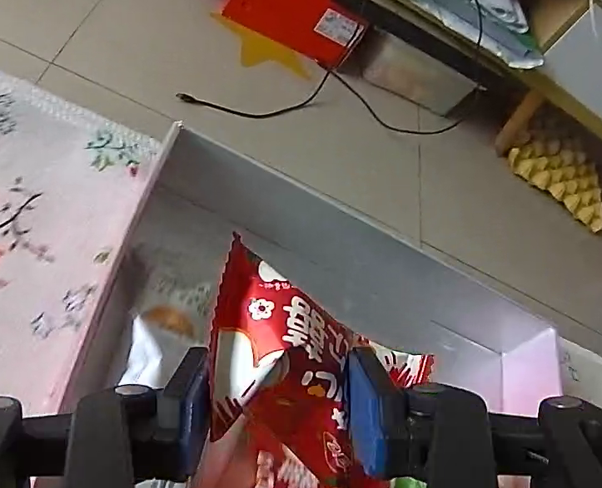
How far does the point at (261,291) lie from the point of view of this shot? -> approx. 15.2 cm
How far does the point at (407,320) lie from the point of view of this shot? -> approx. 33.8 cm
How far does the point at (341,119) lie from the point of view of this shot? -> approx. 96.4 cm
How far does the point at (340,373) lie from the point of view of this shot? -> approx. 14.7 cm
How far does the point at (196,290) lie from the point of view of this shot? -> approx. 25.0 cm
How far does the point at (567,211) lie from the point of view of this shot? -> approx. 119.1 cm
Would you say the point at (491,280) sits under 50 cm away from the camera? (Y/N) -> N
